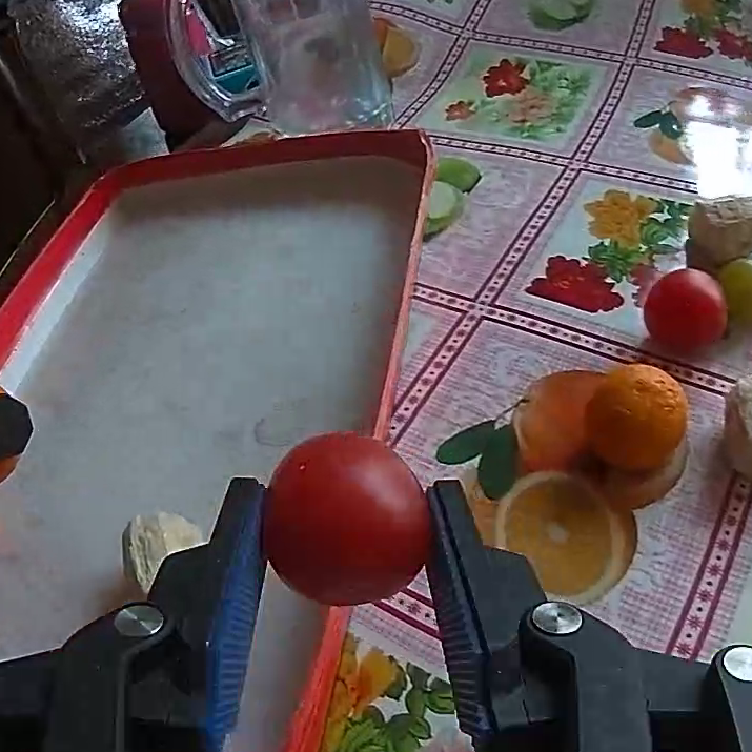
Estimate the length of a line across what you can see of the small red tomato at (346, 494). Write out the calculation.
Real size ≈ 3.2 cm
Endpoints: (346, 432), (346, 605)
Size in the image = 605 - 432 = 173 px
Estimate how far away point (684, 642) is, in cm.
15.1
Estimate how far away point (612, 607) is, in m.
0.166
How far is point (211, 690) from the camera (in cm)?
6.9
